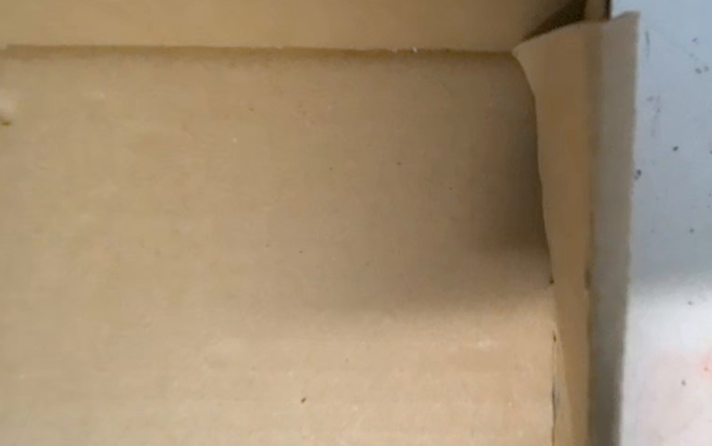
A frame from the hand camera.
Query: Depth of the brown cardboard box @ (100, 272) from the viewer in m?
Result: 0.163
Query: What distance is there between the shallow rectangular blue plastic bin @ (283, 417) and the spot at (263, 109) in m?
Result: Shallow rectangular blue plastic bin not found
